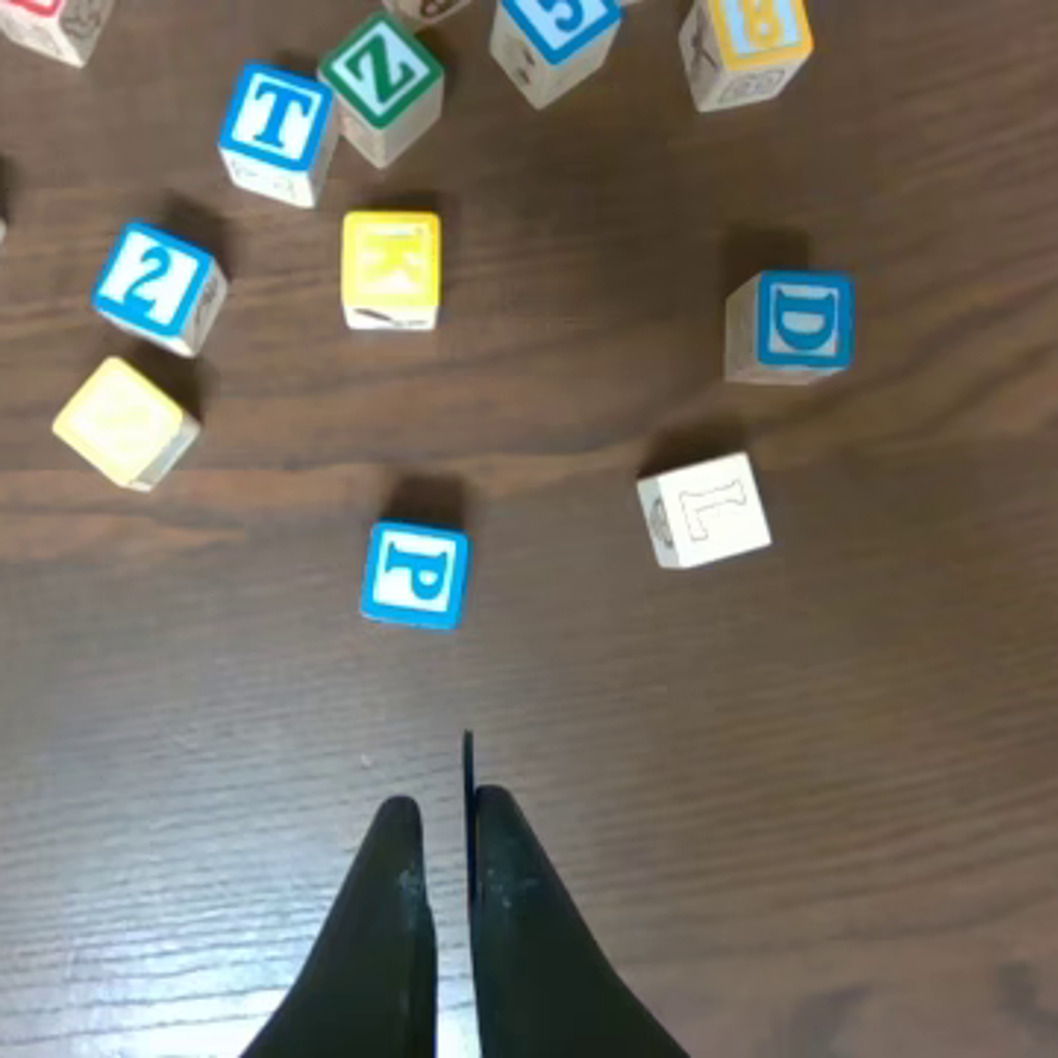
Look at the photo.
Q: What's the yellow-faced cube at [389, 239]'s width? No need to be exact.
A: 0.03 m
